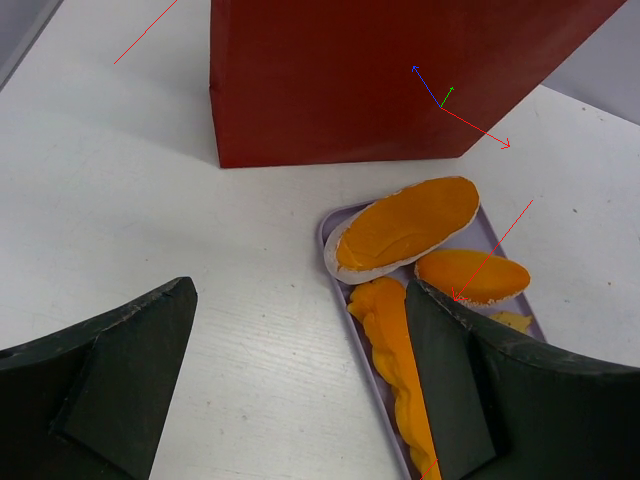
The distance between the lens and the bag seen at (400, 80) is 35.0 cm.
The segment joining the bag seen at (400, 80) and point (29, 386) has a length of 35.5 cm.
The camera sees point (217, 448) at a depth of 34.0 cm.
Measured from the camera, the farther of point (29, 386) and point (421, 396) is point (421, 396).
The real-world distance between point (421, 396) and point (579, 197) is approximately 40.1 cm.
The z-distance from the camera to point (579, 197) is 55.8 cm.
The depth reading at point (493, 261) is 41.1 cm.
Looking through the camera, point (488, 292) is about 39.8 cm away.
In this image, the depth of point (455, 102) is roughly 39.7 cm.
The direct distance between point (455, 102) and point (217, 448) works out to 39.9 cm.
